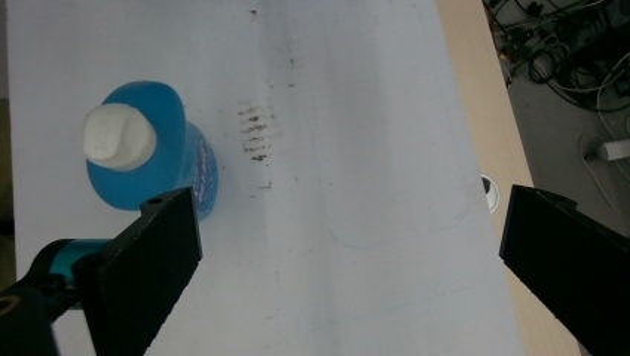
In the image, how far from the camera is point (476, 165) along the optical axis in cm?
40.4

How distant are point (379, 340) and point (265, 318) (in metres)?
0.125

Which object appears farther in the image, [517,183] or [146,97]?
[517,183]

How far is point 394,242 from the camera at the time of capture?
367 mm

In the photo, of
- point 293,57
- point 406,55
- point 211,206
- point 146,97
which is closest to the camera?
point 146,97

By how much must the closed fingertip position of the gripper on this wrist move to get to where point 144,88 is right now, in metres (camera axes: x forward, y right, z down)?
(0.086, -0.114, -0.062)

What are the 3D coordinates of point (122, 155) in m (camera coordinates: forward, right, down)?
(0.152, -0.091, -0.011)

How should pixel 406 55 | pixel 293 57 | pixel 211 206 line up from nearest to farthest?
pixel 211 206 < pixel 293 57 < pixel 406 55

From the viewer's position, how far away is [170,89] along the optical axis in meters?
0.204

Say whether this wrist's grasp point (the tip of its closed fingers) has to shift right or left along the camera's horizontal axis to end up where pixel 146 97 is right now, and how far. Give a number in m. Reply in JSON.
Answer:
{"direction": "left", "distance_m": 0.111}

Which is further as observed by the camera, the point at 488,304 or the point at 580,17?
the point at 580,17

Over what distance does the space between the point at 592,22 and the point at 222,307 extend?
1.655 m

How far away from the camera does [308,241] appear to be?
13.83 inches

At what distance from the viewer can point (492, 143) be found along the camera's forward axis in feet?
1.429

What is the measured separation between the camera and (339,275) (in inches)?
13.79

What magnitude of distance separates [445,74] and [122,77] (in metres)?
0.385

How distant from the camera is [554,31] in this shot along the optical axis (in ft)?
4.266

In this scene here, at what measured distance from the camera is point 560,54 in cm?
130.0

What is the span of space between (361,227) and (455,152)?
15.6 cm

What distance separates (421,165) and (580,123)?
1.304 meters

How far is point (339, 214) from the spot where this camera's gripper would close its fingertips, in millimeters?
253

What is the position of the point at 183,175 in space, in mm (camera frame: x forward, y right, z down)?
(201, -82, -1)

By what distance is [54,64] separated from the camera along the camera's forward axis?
0.337 metres

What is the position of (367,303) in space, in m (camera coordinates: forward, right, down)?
(0.350, 0.058, 0.136)

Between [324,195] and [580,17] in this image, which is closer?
[324,195]

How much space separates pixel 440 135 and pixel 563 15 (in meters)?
1.356

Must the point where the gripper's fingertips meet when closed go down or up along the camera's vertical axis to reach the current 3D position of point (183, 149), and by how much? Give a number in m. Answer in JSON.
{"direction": "up", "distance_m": 0.024}
